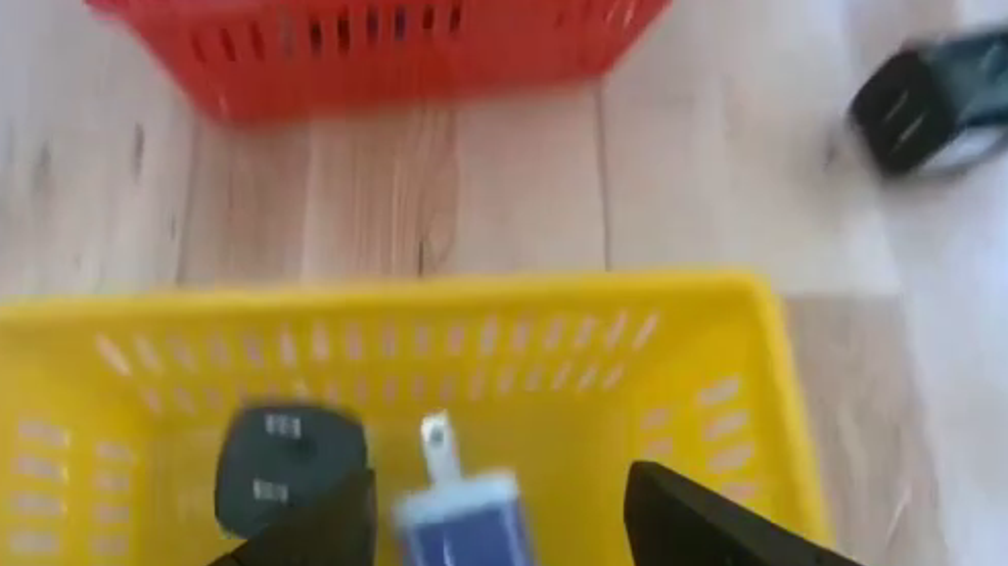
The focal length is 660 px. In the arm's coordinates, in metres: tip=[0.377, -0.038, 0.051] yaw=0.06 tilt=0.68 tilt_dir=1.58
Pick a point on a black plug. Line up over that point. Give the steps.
Black plug: pixel (277, 462)
Spot straight below the gripper: (491, 512)
Error right in the picture: about -0.044 m
Error up in the picture: about 0.009 m
Picture right, in the arm's axes = (cos(yaw), sin(yaw)) = (cos(0.06), sin(0.06)) = (0.998, 0.060)
Picture up, in the arm's axes = (-sin(yaw), cos(yaw)) = (-0.060, 0.998)
Move = error right * picture right + error up * picture up = -0.044 * (0.998, 0.060) + 0.009 * (-0.060, 0.998) = (-0.044, 0.006) m
Target = tip + move = (0.377, -0.038) + (-0.044, 0.006) = (0.333, -0.032) m
Length of the move = sqrt((-0.044)^2 + 0.006^2) = 0.044 m
Lined up already (within 0.02 m)? 0.044 >= 0.02, so no
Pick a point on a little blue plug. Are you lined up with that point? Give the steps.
Little blue plug: pixel (469, 556)
Spot straight below the gripper: (491, 512)
Error right in the picture: about -0.006 m
Error up in the picture: about -0.009 m
Picture right, in the arm's axes = (cos(yaw), sin(yaw)) = (cos(0.06), sin(0.06)) = (0.998, 0.060)
Picture up, in the arm's axes = (-sin(yaw), cos(yaw)) = (-0.060, 0.998)
Move = error right * picture right + error up * picture up = -0.006 * (0.998, 0.060) + (-0.009) * (-0.060, 0.998) = (-0.005, -0.009) m
Target = tip + move = (0.377, -0.038) + (-0.005, -0.009) = (0.372, -0.047) m
Length of the move = sqrt((-0.005)^2 + (-0.009)^2) = 0.010 m
Lined up (within 0.02 m)? 0.010 < 0.02, so yes
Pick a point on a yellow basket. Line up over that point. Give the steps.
Yellow basket: pixel (56, 348)
Spot straight below the gripper: (491, 512)
Error right in the picture: about -0.085 m
Error up in the picture: about 0.029 m
Picture right, in the arm's axes = (cos(yaw), sin(yaw)) = (cos(0.06), sin(0.06)) = (0.998, 0.060)
Picture up, in the arm's axes = (-sin(yaw), cos(yaw)) = (-0.060, 0.998)
Move = error right * picture right + error up * picture up = -0.085 * (0.998, 0.060) + 0.029 * (-0.060, 0.998) = (-0.087, 0.024) m
Target = tip + move = (0.377, -0.038) + (-0.087, 0.024) = (0.290, -0.014) m
Length of the move = sqrt((-0.087)^2 + 0.024^2) = 0.090 m
Lined up already (within 0.02 m)? 0.090 >= 0.02, so no
